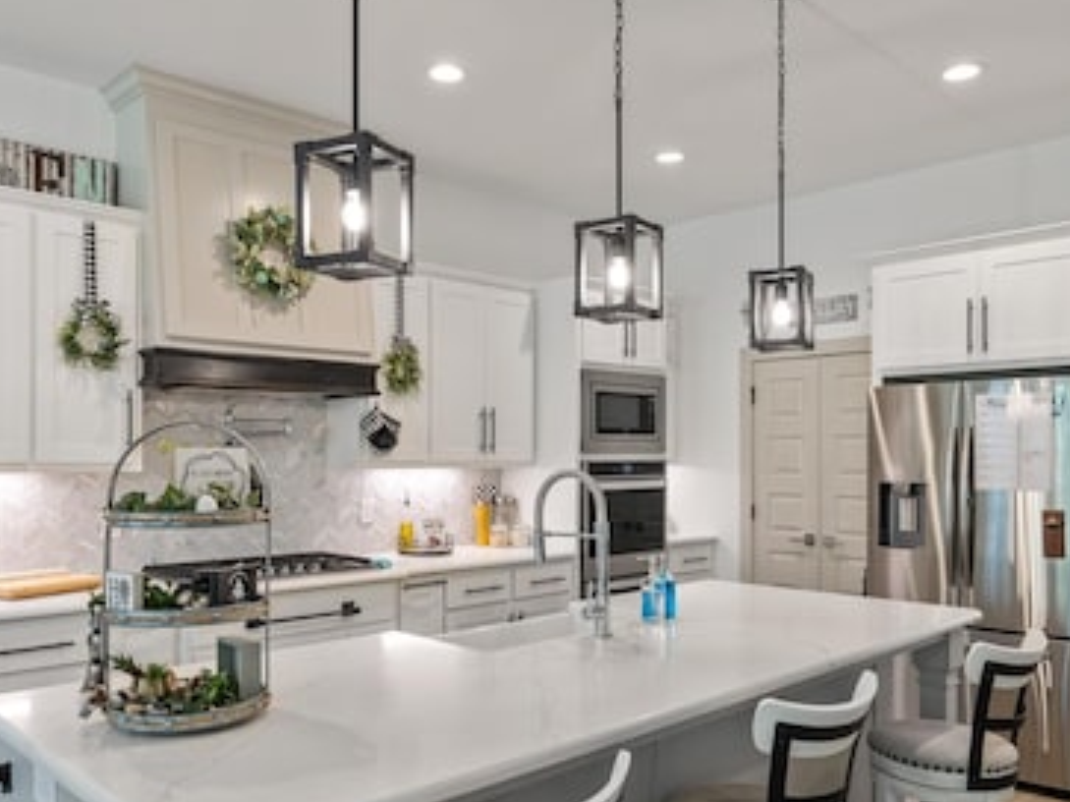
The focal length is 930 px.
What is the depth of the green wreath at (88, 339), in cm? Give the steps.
Edge pixels: (91, 298), (91, 369)
Actual size ≈ 28.1 cm
Size in pixels = 369 - 298 = 71 px
Distance from the camera = focal length * actual size / size in pixels = 930 * 28.1 / 71 = 368.1 cm
